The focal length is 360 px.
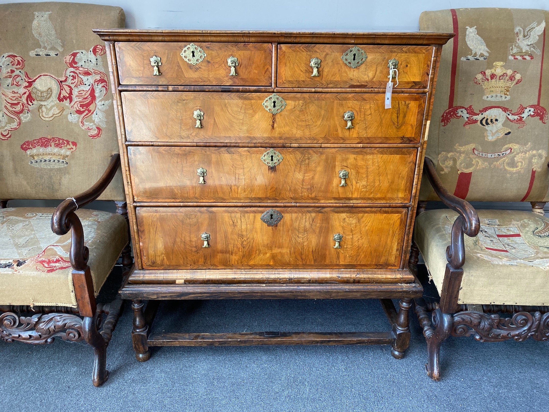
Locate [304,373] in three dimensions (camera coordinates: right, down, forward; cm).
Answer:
(15, 83, 179)

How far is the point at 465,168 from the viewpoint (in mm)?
2000

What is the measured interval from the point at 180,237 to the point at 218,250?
18 cm

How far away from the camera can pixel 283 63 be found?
4.65 ft

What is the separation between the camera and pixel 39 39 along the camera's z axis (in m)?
1.86

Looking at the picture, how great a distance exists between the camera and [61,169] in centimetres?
196

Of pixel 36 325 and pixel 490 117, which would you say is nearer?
pixel 36 325

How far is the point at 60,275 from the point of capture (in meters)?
1.48

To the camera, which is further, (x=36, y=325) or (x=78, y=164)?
(x=78, y=164)

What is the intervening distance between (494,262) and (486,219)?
1.43ft

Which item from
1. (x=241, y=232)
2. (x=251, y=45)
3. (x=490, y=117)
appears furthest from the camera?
(x=490, y=117)

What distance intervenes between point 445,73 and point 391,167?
0.75m

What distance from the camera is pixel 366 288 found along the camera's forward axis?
1715 mm

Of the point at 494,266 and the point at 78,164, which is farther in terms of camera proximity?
the point at 78,164

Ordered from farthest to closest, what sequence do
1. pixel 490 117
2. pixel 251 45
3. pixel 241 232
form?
1. pixel 490 117
2. pixel 241 232
3. pixel 251 45

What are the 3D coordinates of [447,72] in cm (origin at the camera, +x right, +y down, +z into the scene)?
(92, -71, 192)

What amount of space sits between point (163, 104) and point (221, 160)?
0.32 meters

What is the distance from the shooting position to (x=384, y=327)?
6.87ft

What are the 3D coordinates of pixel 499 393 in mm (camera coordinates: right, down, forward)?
(1055, 879, 1694)

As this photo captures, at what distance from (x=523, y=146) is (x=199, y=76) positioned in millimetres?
1746

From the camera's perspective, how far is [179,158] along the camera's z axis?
5.06 ft

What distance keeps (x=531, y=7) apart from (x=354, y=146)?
4.91ft

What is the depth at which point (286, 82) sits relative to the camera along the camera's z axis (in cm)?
145
